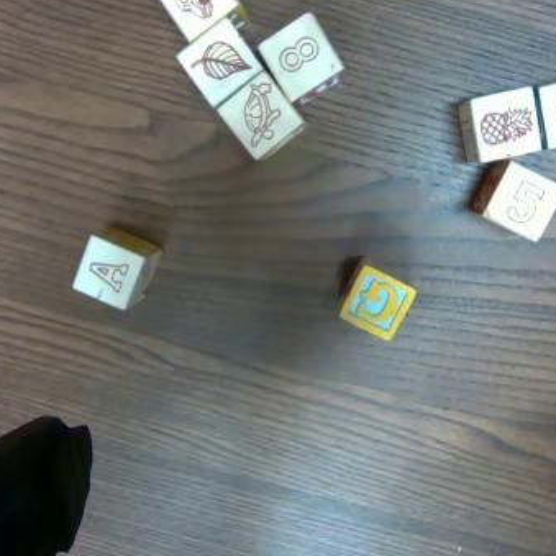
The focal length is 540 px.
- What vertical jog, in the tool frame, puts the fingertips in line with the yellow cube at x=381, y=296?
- down 5.9 centimeters
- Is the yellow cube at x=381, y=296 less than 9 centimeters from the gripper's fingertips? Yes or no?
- no
